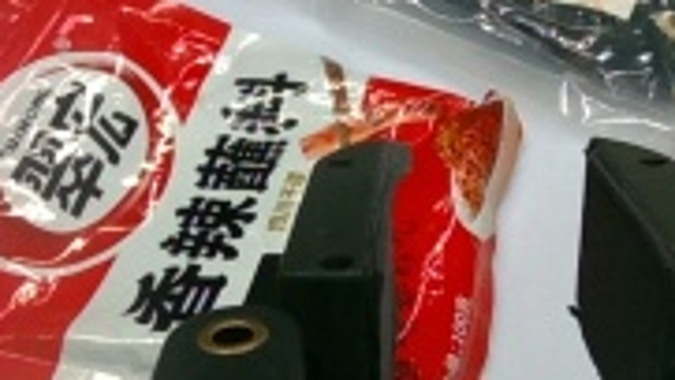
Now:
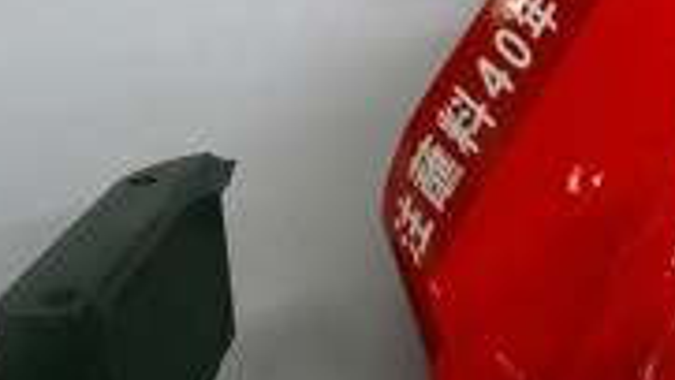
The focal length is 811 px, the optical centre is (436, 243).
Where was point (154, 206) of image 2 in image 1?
out of view
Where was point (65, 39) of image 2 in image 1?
out of view
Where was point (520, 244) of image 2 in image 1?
out of view
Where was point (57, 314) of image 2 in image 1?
on the gripper
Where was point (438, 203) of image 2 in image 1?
out of view
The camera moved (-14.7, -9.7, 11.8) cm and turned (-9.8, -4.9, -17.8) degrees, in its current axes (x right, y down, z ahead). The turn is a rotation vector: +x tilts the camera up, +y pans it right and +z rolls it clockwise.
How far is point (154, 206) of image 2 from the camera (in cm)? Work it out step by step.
Same point in image 1: out of view, so can't triangulate
Depth by eye ≈ 8.6 cm
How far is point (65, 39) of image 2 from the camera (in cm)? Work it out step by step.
Same point in image 1: out of view, so can't triangulate
Depth by eye ≈ 12.6 cm
